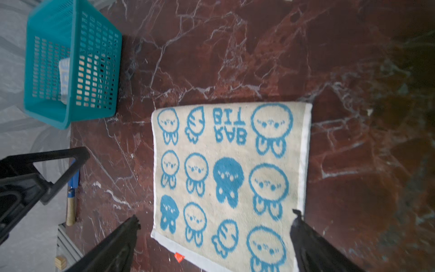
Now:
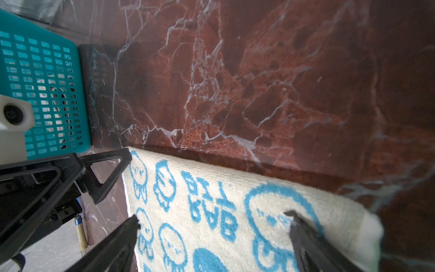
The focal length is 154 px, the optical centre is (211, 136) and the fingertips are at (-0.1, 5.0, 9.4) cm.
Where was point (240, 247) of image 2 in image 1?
[248, 145]
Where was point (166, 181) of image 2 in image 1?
[197, 122]
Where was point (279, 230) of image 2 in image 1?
[268, 128]
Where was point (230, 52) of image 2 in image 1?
[250, 44]
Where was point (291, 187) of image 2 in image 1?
[277, 103]
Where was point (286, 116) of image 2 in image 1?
[275, 72]
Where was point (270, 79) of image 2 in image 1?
[269, 56]
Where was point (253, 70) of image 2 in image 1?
[261, 52]
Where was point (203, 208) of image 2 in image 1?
[224, 131]
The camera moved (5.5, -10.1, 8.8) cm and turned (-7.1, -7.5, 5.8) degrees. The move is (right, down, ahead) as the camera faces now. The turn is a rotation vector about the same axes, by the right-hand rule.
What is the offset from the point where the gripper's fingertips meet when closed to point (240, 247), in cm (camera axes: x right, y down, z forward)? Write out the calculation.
Same point in image 1: (248, 145)
Lens distortion: small
With the camera's turn undone = (248, 145) rotated by (7.1, 7.5, -5.8) degrees = (270, 121)
Parallax in y = 121 - 247 = -126 px
Pixels from centre = 121 - 136 = -15 px
Depth = (focal length * move down - pixels from centre * move ahead) / parallax = (154 * (-10.1) - (-15) * 8.8) / (-126) = (-1555.4 - (-132)) / (-126) = -1423.4 / (-126) = 11.3 cm
Right of the camera ≈ 2.2 cm
Down from the camera ≈ 7.6 cm
Offset = (right, down, depth) - fingertips = (2.2, 7.6, 11.3) - (-0.1, 5.0, 9.4) = (2.3, 2.6, 1.9) cm
Would closing now pinch that exact spot? no
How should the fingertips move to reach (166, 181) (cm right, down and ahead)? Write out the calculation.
Same point in image 1: (197, 122)
Lens distortion: small
With the camera's turn undone = (197, 122) rotated by (7.1, 7.5, -5.8) degrees = (215, 103)
Parallax in y = 103 - 181 = -78 px
Pixels from centre = 103 - 136 = -33 px
Depth = (focal length * move down - pixels from centre * move ahead) / parallax = (154 * (-10.1) - (-33) * 8.8) / (-78) = (-1555.4 - (-290.4)) / (-78) = -1265 / (-78) = 16.2 cm
Right of the camera ≈ -4.8 cm
Down from the camera ≈ 4.4 cm
Offset = (right, down, depth) - fingertips = (-4.8, 4.4, 16.2) - (-0.1, 5.0, 9.4) = (-4.7, -0.6, 6.8) cm
Would closing now pinch that exact spot? no
